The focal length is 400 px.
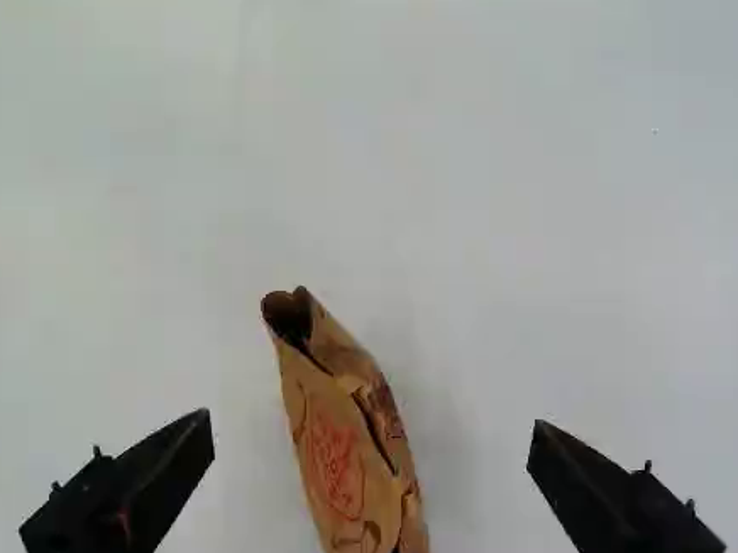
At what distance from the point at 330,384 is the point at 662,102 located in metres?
1.05

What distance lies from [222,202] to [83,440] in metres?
0.53

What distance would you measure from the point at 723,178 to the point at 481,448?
2.637 ft

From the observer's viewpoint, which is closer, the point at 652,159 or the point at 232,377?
the point at 232,377

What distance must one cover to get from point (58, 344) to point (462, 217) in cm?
83.7

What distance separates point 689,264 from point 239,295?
0.91 meters

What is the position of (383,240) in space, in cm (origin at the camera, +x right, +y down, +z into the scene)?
(3.0, -7.1, 84.5)

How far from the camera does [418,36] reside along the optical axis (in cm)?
107.1

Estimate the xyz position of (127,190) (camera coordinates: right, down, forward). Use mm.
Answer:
(-515, -182, 894)

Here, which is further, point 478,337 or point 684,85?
point 684,85

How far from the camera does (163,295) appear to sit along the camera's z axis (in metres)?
0.80

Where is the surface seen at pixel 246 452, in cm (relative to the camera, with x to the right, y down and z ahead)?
(-21.7, 30.9, 67.5)

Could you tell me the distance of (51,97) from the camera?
3.271 ft

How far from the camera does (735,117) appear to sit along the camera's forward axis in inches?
37.99

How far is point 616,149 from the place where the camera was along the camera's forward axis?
930mm

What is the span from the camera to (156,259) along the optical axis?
828 millimetres

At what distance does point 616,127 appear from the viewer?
954 mm

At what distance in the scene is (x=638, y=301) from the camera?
786mm

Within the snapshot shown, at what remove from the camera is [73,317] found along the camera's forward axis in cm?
77.6

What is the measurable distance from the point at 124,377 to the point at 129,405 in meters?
0.05

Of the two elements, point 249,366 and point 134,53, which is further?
point 134,53
